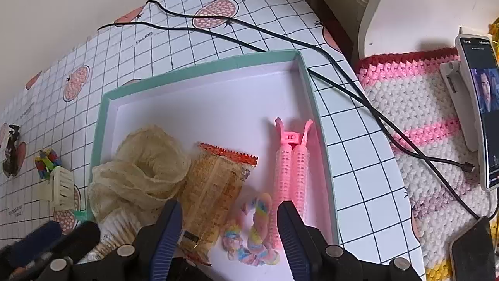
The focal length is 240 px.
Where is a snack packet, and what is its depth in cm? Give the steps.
Position in the image: (217, 174)
Opposite edges: (181, 190), (228, 210)
Size in pixels = √((228 − 181)² + (210 − 190)²) = 51 px
True size ≈ 4.3 cm
Depth = focal length × true size / size in pixels = 240 × 4.3 / 51 = 20.2 cm
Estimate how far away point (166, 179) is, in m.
0.20
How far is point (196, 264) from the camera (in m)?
0.19
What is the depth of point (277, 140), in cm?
21.6
